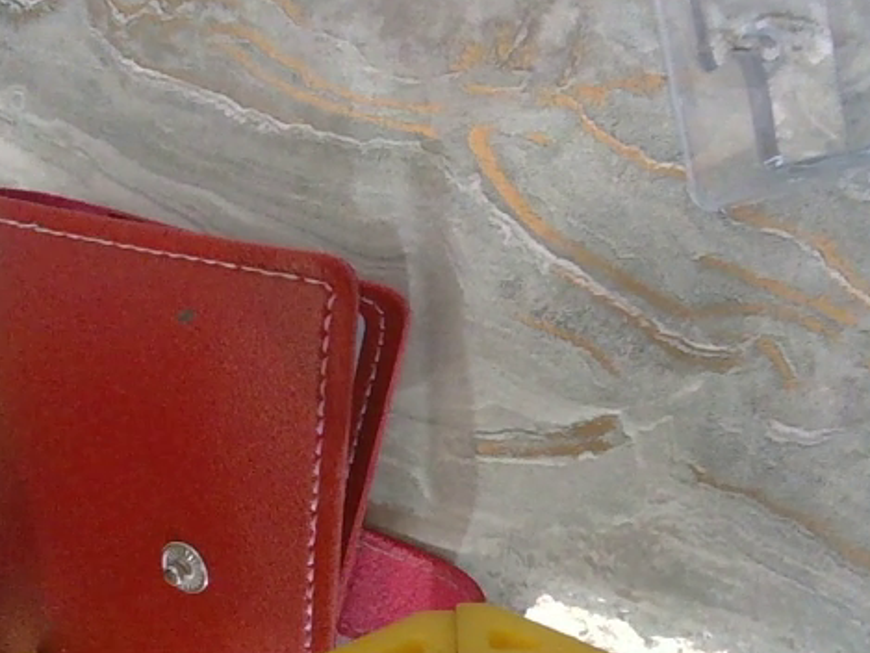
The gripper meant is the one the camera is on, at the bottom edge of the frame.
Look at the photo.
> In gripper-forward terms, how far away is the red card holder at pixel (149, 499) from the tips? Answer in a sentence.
The along-axis distance from the fingertips to the red card holder at pixel (149, 499) works out to 22 mm.
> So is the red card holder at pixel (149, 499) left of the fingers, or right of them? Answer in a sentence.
The side of the gripper that the red card holder at pixel (149, 499) is on is the left.
